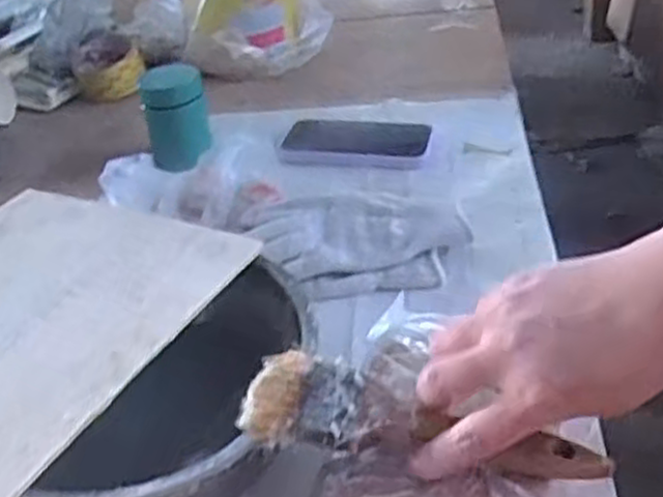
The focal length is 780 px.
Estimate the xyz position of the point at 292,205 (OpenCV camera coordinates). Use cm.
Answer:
(-3.3, -3.7, 67.1)

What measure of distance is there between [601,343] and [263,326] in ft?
0.824

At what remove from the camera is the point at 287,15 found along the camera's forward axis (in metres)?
0.975

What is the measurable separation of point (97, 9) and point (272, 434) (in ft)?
3.014

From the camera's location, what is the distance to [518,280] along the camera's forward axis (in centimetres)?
39.0

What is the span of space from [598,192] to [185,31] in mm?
1175

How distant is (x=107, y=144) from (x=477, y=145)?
0.409m

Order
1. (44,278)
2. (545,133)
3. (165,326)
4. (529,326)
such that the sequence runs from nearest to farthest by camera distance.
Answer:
(529,326), (165,326), (44,278), (545,133)

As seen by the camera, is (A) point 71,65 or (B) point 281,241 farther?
(A) point 71,65

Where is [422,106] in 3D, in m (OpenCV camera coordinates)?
(0.099, -0.156, 0.858)

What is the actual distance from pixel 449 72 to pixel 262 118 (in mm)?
253

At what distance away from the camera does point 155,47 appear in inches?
41.52

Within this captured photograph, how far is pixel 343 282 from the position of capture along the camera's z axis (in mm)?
606

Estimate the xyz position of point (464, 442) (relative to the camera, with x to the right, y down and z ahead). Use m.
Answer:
(0.061, 0.089, 0.369)

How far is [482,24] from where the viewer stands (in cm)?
105.3

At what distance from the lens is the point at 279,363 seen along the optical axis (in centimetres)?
41.6

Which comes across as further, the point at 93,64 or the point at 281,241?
the point at 93,64

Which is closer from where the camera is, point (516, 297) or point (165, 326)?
point (516, 297)

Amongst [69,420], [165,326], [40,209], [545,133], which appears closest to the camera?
[69,420]

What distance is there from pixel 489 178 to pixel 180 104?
30.9cm

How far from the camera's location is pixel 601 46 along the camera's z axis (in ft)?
8.414

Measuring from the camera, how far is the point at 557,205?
1834mm

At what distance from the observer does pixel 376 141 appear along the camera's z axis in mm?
781
